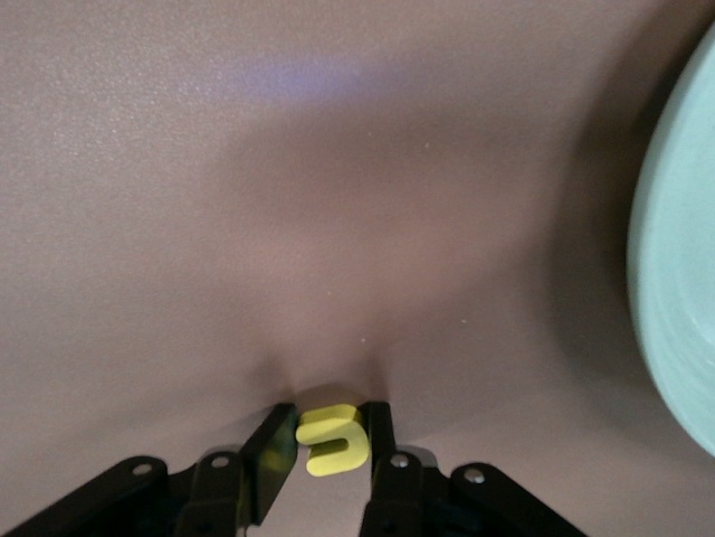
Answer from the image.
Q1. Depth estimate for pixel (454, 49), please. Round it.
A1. Around 0.12 meters.

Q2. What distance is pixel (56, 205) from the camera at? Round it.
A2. Around 0.13 meters.

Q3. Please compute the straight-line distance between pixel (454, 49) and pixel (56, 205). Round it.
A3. Around 0.12 meters.

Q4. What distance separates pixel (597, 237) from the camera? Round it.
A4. Around 0.14 meters.

